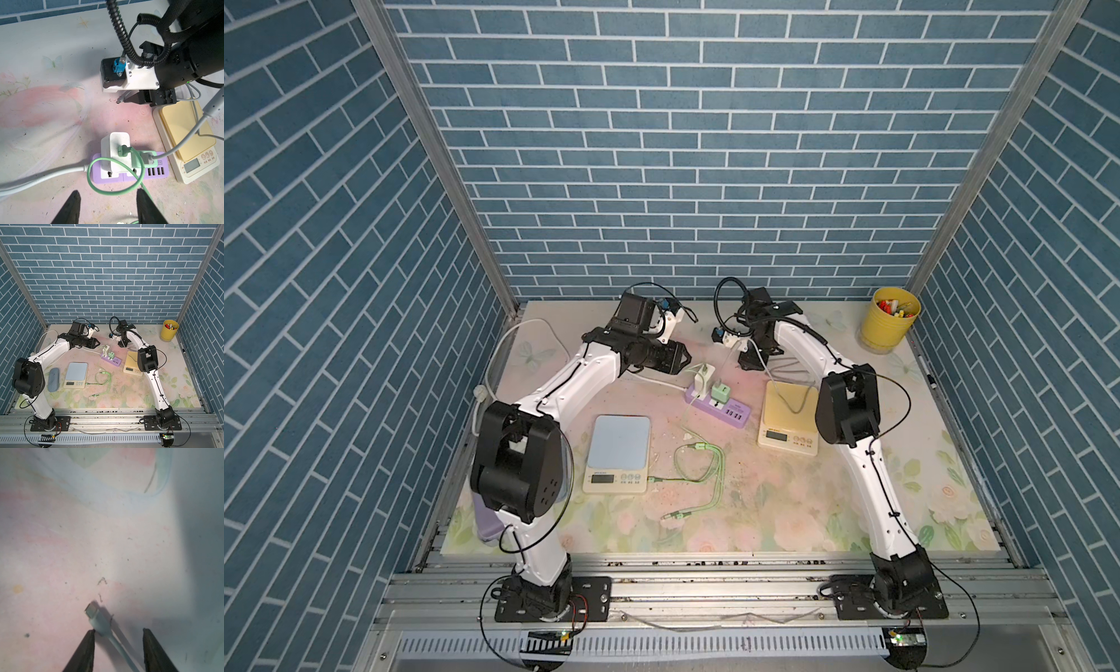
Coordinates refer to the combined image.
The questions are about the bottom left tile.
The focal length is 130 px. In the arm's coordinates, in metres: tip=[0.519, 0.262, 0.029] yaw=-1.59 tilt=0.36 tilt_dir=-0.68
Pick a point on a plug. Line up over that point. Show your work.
Plug: at (92, 611)
Where the gripper would land: (113, 627)
Error right in the image ≈ -0.017 m
Error up in the image ≈ 0.015 m
Image right, in the arm's axes = (cos(yaw), sin(yaw)) = (cos(-1.59), sin(-1.59)) = (-0.019, -1.000)
Image up, in the arm's axes = (-sin(yaw), cos(yaw)) = (1.000, -0.019)
Move = error right · image right + error up · image up = -0.017 · (-0.019, -1.000) + 0.015 · (1.000, -0.019) = (0.015, 0.017) m
Goal = tip + move = (0.519, 0.262) + (0.015, 0.017) = (0.534, 0.279) m
Distance to move = √(0.015² + 0.017²) = 0.023 m
Lined up before the move (within 0.02 m)? 0.023 ≥ 0.02, so no
